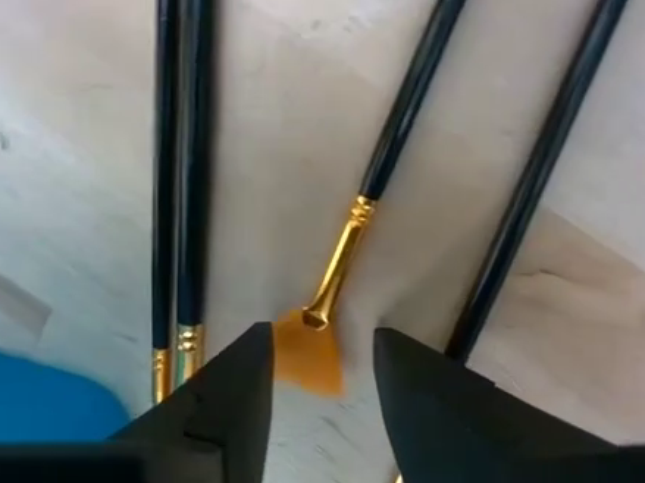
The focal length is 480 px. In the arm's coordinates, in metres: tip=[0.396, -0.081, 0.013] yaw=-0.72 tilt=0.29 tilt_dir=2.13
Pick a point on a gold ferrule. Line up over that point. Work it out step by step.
Gold ferrule: at (318, 313)
Going straight down, the gripper lands at: (325, 344)
Gap right in the image ≈ -0.002 m
Gap up in the image ≈ 0.009 m
Image right, in the arm's axes = (cos(yaw), sin(yaw)) = (cos(-0.72), sin(-0.72)) = (0.752, -0.659)
Image up, in the arm's axes = (-sin(yaw), cos(yaw)) = (0.659, 0.752)
Move = gap right × image right + gap up × image up = -0.002 × (0.752, -0.659) + 0.009 × (0.659, 0.752) = (0.004, 0.008) m
New position = tip + move = (0.396, -0.081) + (0.004, 0.008) = (0.400, -0.073) m
Distance to move = √(0.004² + 0.008²) = 0.009 m
Lined up before moving (within 0.02 m)? 0.009 < 0.02, so yes
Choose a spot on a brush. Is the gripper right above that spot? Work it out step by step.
Brush: at (309, 366)
Going straight down, the gripper lands at: (325, 344)
Gap right in the image ≈ -0.003 m
Gap up in the image ≈ -0.005 m
Image right, in the arm's axes = (cos(yaw), sin(yaw)) = (cos(-0.72), sin(-0.72)) = (0.752, -0.659)
Image up, in the arm's axes = (-sin(yaw), cos(yaw)) = (0.659, 0.752)
Move = gap right × image right + gap up × image up = -0.003 × (0.752, -0.659) + (-0.005) × (0.659, 0.752) = (-0.006, -0.002) m
New position = tip + move = (0.396, -0.081) + (-0.006, -0.002) = (0.390, -0.083) m
Distance to move = √((-0.006)² + (-0.002)²) = 0.006 m
Lined up (within 0.02 m)? 0.006 < 0.02, so yes
